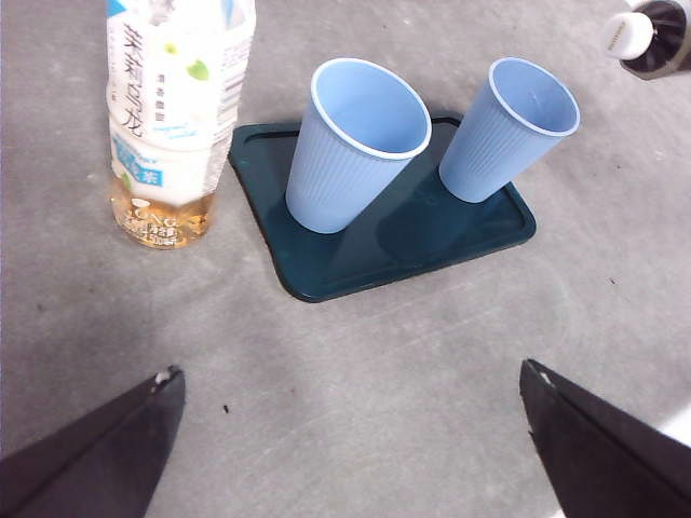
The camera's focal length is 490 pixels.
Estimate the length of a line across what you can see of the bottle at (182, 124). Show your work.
Actual size ≈ 6.2 cm
Edge pixels: (109, 124), (234, 124)
Apparent size = 234 - 109 = 125 px
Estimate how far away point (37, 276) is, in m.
0.29
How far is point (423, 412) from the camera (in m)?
0.34
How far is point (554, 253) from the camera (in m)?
0.48
